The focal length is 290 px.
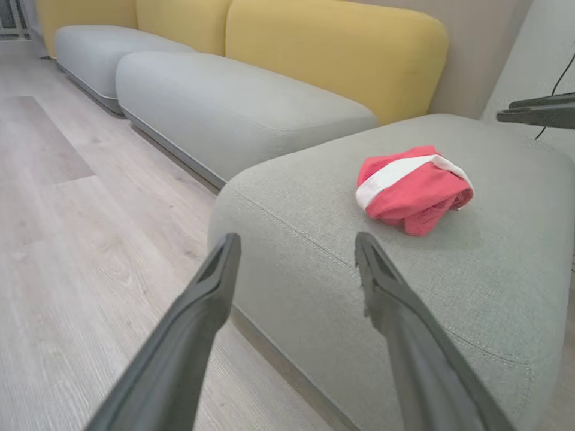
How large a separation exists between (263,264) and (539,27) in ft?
4.88

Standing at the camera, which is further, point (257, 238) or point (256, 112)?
point (256, 112)

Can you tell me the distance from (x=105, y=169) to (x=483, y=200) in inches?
49.62

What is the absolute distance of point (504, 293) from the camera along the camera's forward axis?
1.122ft

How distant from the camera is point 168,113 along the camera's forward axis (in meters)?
1.13

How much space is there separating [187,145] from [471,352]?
41.47 inches

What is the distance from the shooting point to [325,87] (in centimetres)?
129.4

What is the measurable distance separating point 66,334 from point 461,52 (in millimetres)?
1548

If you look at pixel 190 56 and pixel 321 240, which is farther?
pixel 190 56

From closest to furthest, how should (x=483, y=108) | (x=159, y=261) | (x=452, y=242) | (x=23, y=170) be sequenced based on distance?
1. (x=452, y=242)
2. (x=159, y=261)
3. (x=23, y=170)
4. (x=483, y=108)

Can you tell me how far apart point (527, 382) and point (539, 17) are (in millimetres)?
1460

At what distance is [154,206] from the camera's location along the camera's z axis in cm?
100.4

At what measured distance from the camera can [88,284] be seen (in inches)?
28.26

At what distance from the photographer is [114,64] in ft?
4.76

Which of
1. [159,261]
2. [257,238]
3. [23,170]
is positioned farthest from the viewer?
[23,170]

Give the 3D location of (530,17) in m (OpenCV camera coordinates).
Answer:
(1.000, -0.818, 1.077)

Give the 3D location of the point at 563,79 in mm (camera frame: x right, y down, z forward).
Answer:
(1120, -553, 1061)

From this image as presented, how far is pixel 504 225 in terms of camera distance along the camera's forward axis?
451 mm

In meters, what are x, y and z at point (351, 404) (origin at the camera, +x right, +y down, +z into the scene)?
(0.090, 0.267, 0.411)

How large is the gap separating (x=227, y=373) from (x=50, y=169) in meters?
1.06

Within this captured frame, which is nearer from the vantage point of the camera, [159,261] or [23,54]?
[159,261]

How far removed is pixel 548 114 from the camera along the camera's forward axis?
315 mm

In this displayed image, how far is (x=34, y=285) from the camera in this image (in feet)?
2.30
